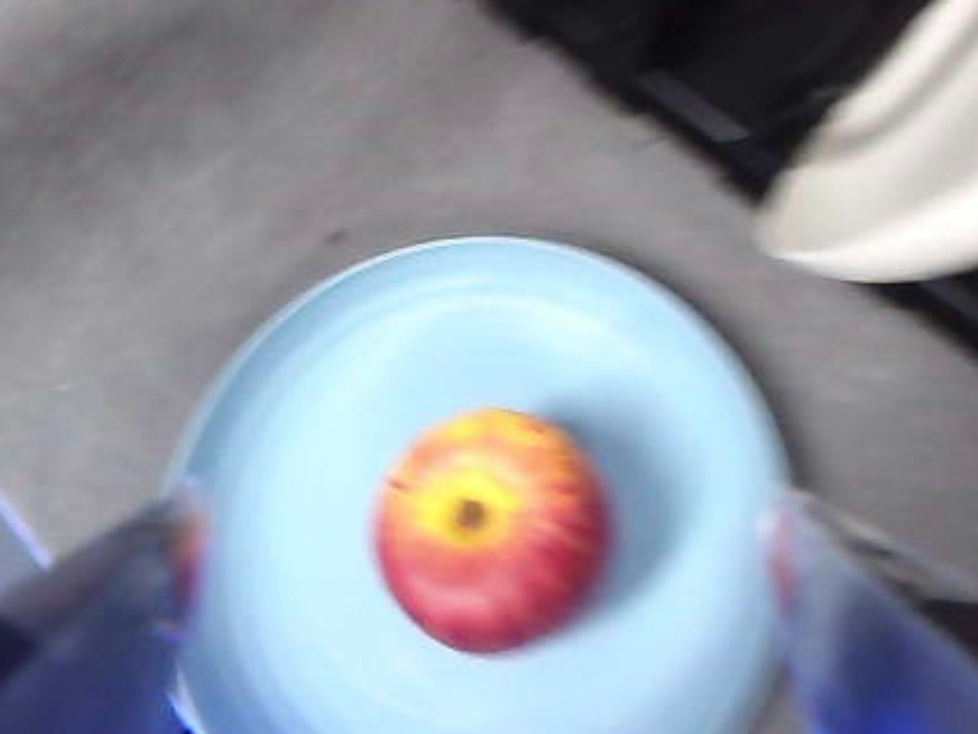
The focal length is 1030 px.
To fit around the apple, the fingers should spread 6.5 cm.
